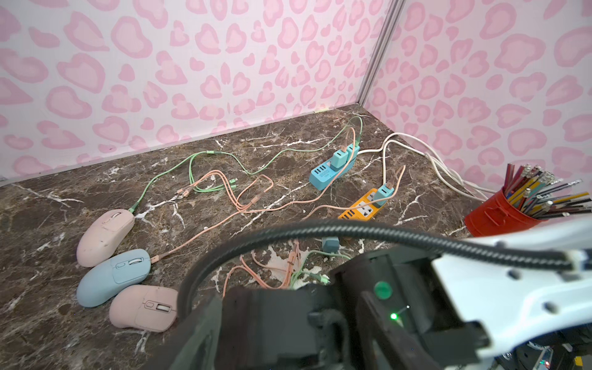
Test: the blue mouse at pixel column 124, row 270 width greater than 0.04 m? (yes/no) Yes.
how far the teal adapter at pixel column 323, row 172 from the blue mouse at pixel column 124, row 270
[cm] Close to 46 cm.
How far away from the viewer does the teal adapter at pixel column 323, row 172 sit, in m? I'd estimate 0.56 m.
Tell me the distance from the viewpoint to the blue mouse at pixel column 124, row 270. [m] Depth: 0.36 m.
